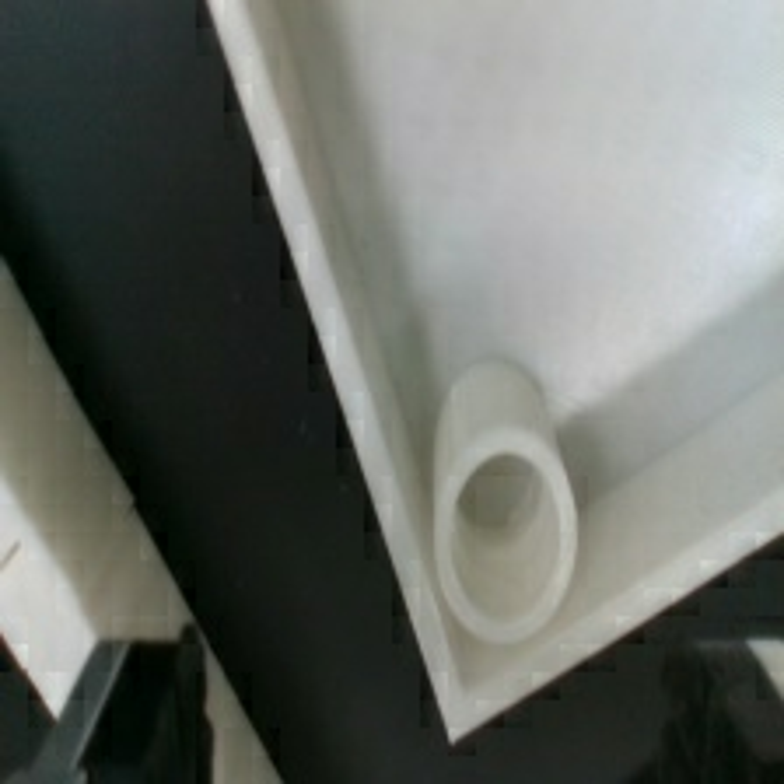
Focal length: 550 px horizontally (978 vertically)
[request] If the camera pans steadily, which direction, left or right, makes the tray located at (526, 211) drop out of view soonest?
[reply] left
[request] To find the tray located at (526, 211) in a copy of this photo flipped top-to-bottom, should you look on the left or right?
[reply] right
